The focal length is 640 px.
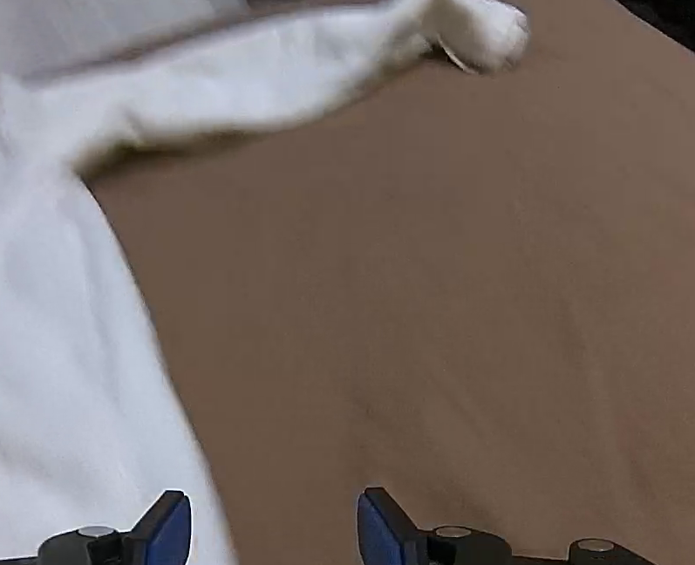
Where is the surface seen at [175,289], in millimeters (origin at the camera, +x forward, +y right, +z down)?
(335, -90, 3)

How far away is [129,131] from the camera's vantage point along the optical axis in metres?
0.442

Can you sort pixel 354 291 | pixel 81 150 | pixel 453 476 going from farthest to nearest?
pixel 81 150 → pixel 354 291 → pixel 453 476

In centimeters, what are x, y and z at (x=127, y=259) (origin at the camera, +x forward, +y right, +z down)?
(36.2, -12.6, -1.5)

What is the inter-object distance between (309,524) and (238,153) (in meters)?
0.275

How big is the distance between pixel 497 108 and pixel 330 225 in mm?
155

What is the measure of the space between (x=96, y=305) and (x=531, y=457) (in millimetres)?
228

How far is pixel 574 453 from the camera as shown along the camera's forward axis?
0.237m

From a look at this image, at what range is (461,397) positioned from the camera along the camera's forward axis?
0.862ft

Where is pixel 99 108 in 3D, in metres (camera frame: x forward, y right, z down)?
(0.460, -0.183, -0.137)

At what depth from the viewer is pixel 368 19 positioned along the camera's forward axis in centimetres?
44.8

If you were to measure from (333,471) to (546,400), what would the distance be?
9.1cm

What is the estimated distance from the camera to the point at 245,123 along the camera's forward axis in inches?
17.42

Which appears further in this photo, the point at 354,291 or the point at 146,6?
the point at 146,6

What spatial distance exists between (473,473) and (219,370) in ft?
0.404

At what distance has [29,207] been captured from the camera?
0.404m

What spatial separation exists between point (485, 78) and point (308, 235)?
0.202m

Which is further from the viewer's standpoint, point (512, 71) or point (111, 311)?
point (512, 71)

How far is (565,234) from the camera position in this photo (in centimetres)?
32.3

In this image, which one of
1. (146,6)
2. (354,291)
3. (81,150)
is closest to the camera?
(354,291)

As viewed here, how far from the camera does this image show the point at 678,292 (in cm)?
28.9

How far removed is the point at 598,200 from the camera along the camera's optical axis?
340mm

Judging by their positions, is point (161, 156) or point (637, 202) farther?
point (161, 156)
